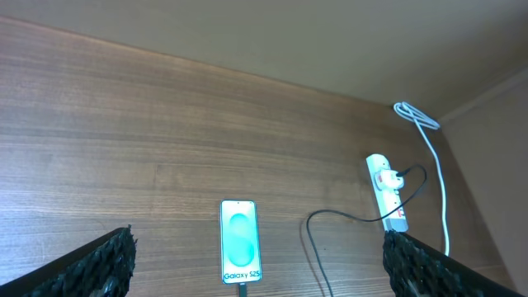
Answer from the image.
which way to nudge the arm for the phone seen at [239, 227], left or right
Left

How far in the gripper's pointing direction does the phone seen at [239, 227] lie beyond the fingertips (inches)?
12.3 inches

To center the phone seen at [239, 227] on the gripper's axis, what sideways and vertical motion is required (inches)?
1.8 inches left, 11.0 inches down

